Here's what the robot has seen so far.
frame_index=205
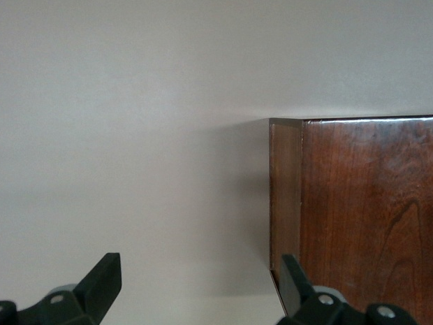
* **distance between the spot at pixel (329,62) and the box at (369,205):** 31 cm
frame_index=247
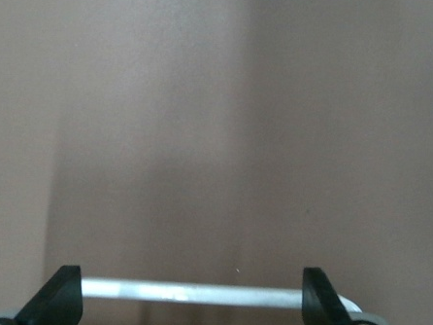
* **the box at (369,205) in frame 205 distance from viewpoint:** 37 cm
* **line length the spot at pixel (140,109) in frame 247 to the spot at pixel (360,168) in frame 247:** 21 cm
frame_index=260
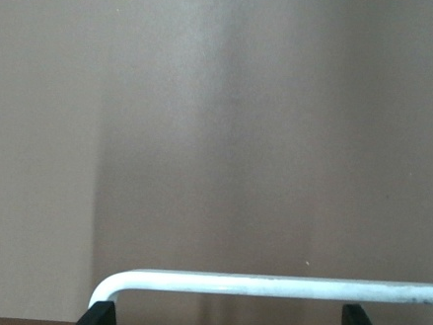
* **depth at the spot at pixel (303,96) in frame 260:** 30 cm
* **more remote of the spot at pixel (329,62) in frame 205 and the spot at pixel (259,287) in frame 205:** The spot at pixel (259,287) in frame 205
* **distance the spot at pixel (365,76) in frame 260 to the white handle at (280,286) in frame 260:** 20 cm
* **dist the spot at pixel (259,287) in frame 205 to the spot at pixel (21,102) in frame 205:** 66 cm
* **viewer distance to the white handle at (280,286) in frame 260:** 17 cm
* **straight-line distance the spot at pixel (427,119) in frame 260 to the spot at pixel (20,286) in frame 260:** 35 cm
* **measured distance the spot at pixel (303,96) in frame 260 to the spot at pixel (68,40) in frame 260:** 20 cm
